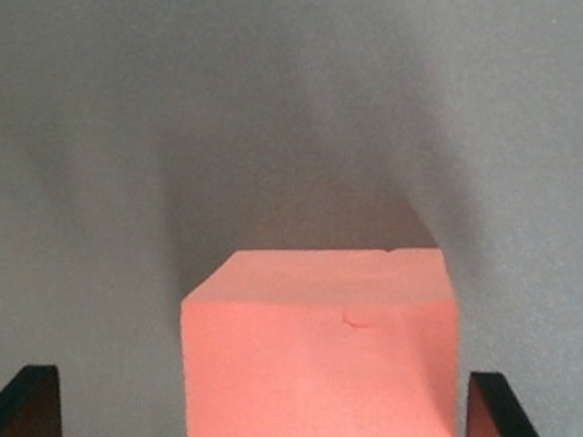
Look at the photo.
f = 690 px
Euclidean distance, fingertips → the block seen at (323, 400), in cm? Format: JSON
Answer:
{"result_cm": 2.5}
